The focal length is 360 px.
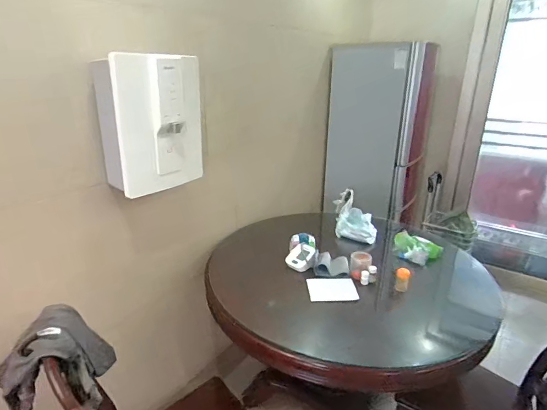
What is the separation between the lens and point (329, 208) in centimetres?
286.2

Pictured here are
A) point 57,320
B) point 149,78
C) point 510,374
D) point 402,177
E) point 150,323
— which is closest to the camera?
point 57,320

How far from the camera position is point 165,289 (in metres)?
1.949

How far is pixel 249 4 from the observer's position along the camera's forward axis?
92.22 inches

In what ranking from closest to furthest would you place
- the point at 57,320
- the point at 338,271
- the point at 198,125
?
the point at 57,320, the point at 198,125, the point at 338,271

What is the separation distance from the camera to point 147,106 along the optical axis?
114.7 centimetres

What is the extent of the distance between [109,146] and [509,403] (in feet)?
5.725

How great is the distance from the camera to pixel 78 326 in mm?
1069

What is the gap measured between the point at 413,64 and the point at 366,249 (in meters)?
1.196

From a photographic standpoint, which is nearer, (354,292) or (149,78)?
(149,78)

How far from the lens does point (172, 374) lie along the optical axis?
193.1 centimetres

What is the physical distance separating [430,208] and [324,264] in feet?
4.927

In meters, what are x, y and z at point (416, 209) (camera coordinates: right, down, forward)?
(1.039, 0.036, 2.638)

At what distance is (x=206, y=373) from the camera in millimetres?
1976

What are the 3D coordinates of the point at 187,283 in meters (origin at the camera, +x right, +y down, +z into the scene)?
(-0.490, 0.444, 2.030)

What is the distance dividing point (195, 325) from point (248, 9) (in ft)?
6.618

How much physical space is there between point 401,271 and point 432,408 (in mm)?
522

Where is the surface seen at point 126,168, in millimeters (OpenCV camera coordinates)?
(-491, -121, 1182)

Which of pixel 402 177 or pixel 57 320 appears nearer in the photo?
pixel 57 320

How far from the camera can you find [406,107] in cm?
237.8

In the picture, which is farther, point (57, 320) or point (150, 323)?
point (150, 323)

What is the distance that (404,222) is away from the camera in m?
2.608

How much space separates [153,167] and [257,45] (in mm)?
1658
